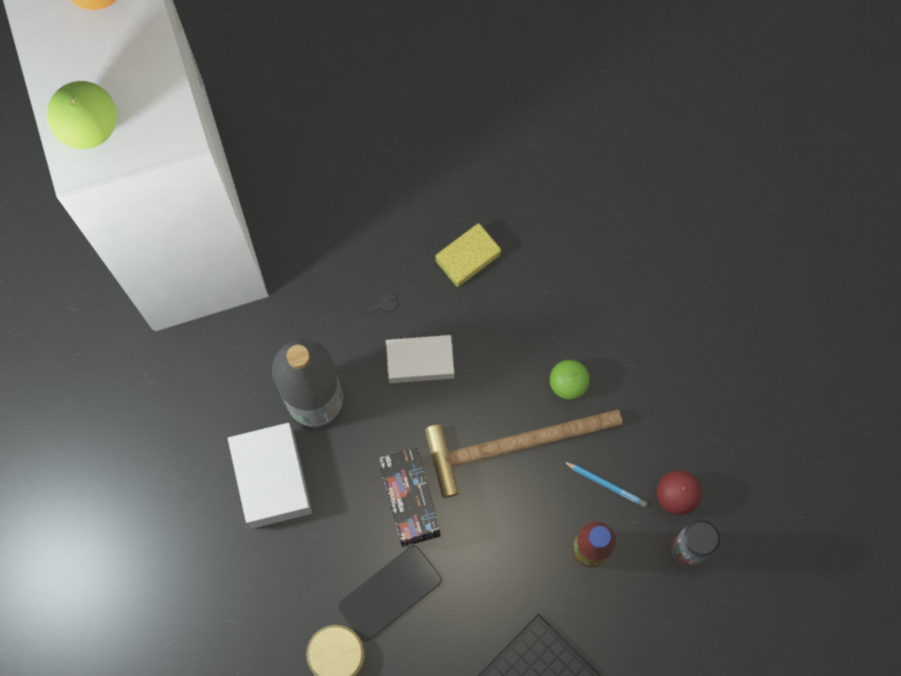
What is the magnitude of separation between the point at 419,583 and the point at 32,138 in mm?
965

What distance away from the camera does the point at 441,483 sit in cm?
235.9

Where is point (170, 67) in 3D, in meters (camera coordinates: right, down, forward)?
(-0.343, -0.332, 1.888)

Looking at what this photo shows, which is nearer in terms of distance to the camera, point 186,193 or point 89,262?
point 186,193

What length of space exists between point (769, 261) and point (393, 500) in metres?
0.721

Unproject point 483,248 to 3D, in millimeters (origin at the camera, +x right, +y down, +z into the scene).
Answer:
(53, -142, 2444)

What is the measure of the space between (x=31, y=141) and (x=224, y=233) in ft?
1.877

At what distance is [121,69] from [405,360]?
708 millimetres

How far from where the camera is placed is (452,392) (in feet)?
7.933

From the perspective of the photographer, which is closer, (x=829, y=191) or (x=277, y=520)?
(x=277, y=520)

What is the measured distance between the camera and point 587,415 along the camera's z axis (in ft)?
7.904

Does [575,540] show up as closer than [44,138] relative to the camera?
No

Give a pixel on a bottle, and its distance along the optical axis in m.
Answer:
[309, 384], 2.157 m

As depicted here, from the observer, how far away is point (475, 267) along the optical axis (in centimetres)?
243.6

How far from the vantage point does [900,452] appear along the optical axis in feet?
7.857

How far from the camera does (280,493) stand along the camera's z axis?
7.578 ft

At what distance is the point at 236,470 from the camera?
2.318 m

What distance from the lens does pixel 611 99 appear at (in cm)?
254.4
